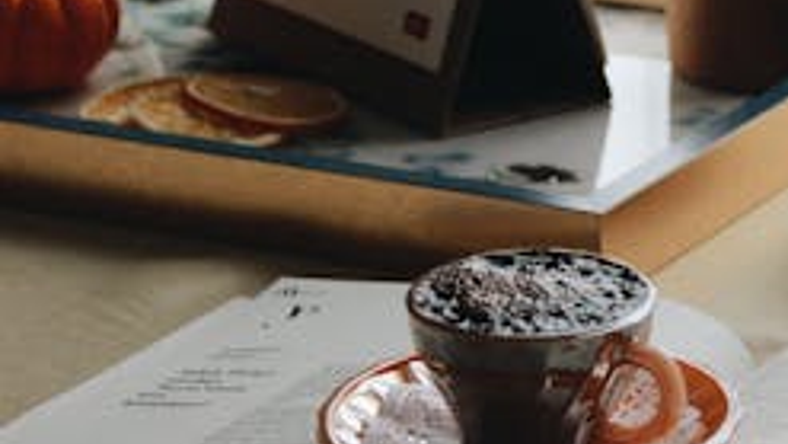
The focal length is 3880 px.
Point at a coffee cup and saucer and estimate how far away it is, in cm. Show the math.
Location: (527, 394)
Edge pixels: (320, 410), (725, 384)
Size in pixels = sqrt((725 - 320)^2 + (410 - 384)^2) = 406 px
True size: about 12.0 cm
Depth = focal length * true size / size in pixels = 3880 * 12.0 / 406 = 114.7 cm
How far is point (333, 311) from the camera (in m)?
1.281
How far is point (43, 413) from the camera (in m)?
1.221
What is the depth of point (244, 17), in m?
1.564
